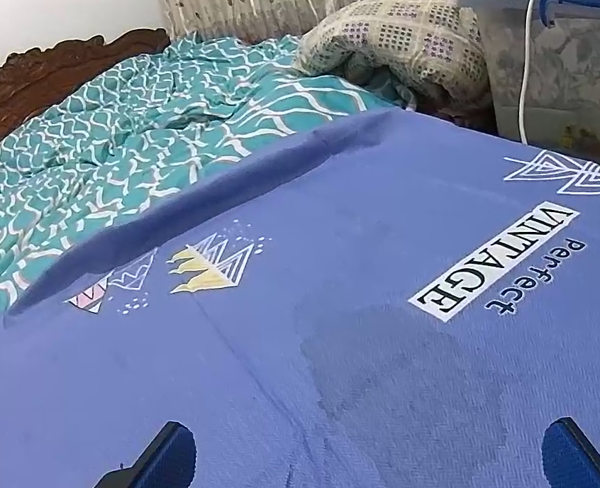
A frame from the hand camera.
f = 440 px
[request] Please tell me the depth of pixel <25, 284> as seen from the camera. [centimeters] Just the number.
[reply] 54.9
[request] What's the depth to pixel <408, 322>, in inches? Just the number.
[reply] 10.3
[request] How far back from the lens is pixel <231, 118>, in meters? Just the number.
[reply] 0.968
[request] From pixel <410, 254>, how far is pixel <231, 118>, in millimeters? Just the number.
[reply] 751
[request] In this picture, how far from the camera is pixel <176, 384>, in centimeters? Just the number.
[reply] 28.6
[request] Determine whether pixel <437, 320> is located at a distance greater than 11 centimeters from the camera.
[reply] yes
